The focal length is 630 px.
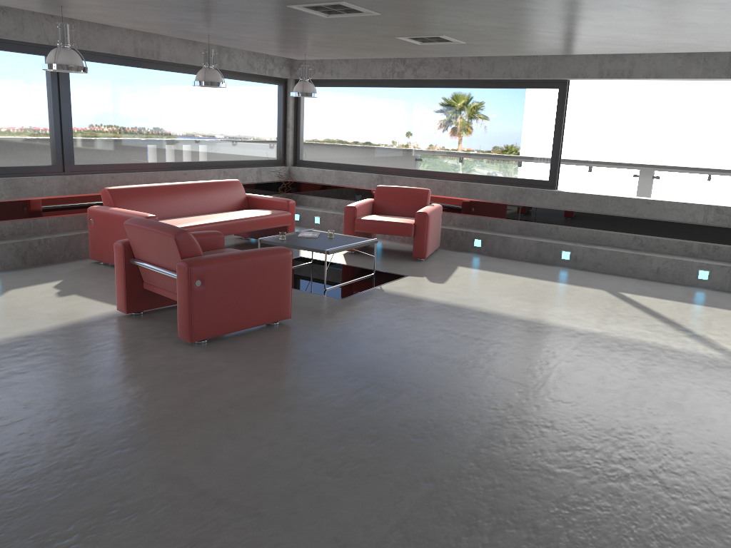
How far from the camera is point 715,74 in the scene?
24.8 ft

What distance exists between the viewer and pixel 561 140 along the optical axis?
8.78 meters

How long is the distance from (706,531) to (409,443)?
1472 mm

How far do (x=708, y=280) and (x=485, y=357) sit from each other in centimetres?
424

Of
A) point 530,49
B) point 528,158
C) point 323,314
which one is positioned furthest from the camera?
point 528,158

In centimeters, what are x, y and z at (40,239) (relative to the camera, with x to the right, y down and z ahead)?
(-370, -39, 720)

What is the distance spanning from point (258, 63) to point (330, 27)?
4296mm

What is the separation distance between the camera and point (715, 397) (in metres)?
4.36

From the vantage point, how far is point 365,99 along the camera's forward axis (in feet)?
34.1

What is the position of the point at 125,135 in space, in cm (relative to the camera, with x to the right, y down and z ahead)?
(-321, -186, 848)

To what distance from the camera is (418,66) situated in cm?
960

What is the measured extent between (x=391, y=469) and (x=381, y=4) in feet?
11.6

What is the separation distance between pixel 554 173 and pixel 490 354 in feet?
15.6

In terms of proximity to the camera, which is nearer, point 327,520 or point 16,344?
point 327,520

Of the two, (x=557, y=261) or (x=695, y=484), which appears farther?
(x=557, y=261)

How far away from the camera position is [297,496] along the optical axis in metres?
2.97

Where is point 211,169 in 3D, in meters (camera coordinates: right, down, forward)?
(-2.37, -1.61, 9.74)

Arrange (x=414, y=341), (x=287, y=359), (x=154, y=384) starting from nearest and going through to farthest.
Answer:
(x=154, y=384) < (x=287, y=359) < (x=414, y=341)

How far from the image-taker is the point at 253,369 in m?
4.47

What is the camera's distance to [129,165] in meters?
8.54

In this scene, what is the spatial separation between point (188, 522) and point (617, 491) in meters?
2.06

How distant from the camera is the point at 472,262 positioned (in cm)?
849

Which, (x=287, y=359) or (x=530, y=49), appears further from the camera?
(x=530, y=49)
